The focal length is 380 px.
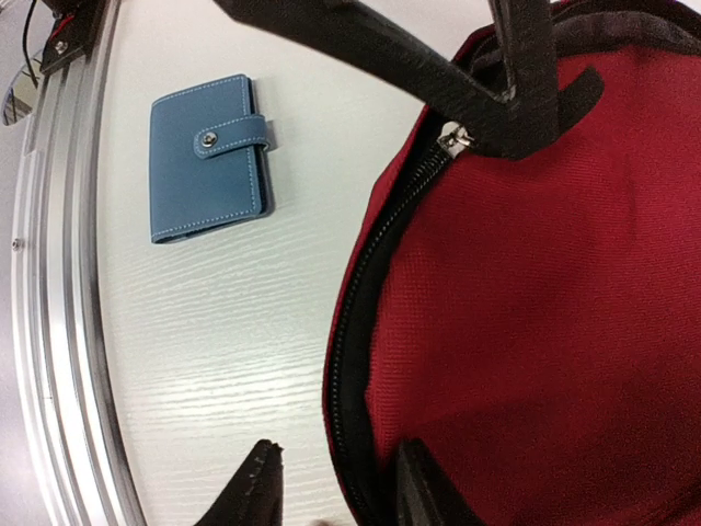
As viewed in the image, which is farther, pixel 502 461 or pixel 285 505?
pixel 285 505

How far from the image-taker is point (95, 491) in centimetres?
19.1

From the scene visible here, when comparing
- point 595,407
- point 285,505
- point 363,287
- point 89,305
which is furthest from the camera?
point 89,305

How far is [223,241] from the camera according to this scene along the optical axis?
220 millimetres

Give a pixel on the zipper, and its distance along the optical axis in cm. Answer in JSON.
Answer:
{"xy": [348, 329], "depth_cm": 10.3}

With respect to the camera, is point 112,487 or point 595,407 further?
point 112,487

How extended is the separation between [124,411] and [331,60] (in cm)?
27.5

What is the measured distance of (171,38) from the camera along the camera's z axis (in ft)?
0.860

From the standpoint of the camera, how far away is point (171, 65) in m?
0.255

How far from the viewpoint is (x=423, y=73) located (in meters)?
0.071

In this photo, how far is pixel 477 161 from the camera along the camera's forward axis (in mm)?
118

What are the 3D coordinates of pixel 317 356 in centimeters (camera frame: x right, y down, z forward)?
(-1.4, 5.1, 20.2)

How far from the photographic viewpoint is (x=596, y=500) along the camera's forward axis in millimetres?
113

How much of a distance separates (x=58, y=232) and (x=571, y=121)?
0.311m

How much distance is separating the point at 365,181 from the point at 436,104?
0.140 m

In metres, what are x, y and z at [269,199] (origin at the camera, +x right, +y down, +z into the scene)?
(-0.043, -0.038, 0.221)

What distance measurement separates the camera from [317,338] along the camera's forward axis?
0.667 ft

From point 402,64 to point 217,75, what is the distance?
0.748 feet
